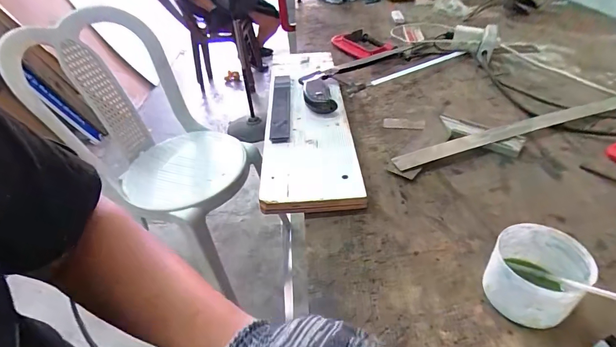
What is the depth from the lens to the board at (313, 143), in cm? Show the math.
Edge pixels: (312, 52), (312, 212)
True span across the view ≈ 25.0 cm
Span in the image = 212 − 52 = 160 px
Focal length ≈ 330 px
Distance = focal length × true span / span in the image = 330 × 25.0 / 160 = 51.6 cm
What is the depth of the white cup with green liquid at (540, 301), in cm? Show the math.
Edge pixels: (497, 236), (579, 302)
True span across the view ≈ 8.6 cm
Span in the image = √((579 − 497)² + (302 − 236)²) = 105 px
Distance = focal length × true span / span in the image = 330 × 8.6 / 105 = 27.0 cm
